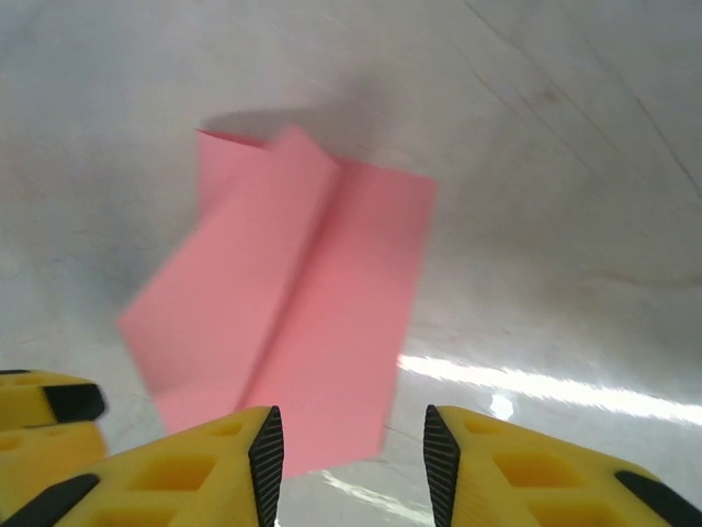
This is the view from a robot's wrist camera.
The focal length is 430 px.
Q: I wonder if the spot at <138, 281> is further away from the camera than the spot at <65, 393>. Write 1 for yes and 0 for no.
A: 1
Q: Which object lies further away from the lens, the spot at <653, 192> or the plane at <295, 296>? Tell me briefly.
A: The plane at <295, 296>, by depth.
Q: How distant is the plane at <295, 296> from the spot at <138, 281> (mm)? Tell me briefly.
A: It's about 104 mm.
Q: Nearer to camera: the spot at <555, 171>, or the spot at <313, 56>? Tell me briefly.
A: the spot at <555, 171>
